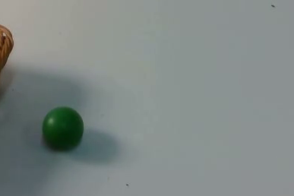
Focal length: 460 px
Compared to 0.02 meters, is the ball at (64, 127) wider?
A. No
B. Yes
B

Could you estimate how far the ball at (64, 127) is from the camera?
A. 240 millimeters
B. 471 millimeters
B

